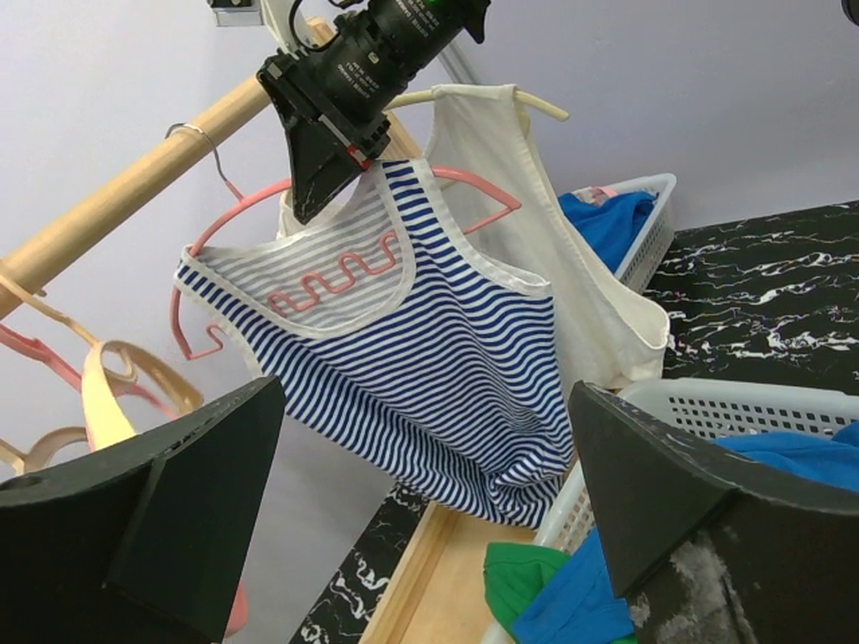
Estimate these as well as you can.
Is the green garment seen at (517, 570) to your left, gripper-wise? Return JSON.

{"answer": false}

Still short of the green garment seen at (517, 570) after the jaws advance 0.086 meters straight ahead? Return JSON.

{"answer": false}

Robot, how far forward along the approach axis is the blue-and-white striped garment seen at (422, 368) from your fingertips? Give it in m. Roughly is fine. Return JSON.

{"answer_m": 0.24}

